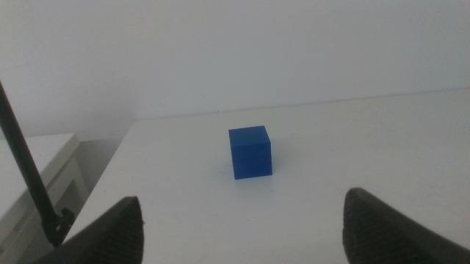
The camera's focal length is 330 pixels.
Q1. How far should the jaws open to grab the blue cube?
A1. 5.0 cm

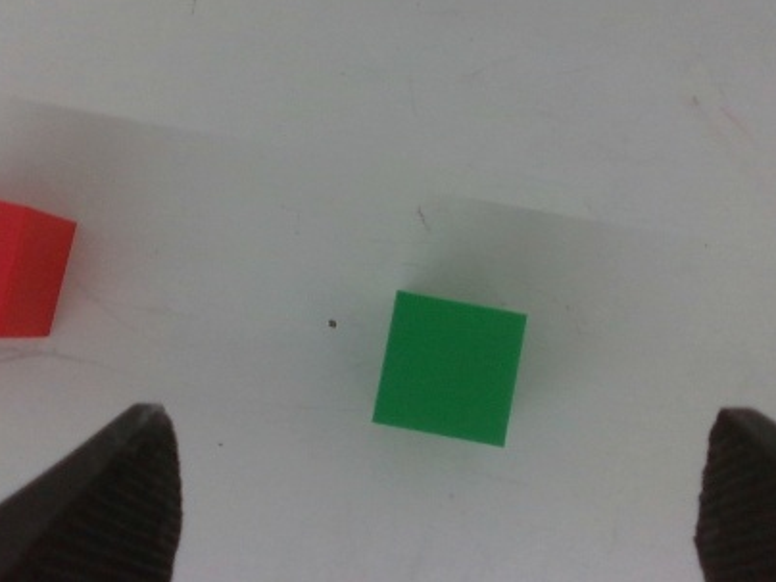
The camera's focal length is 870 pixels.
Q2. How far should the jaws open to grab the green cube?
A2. 4.8 cm

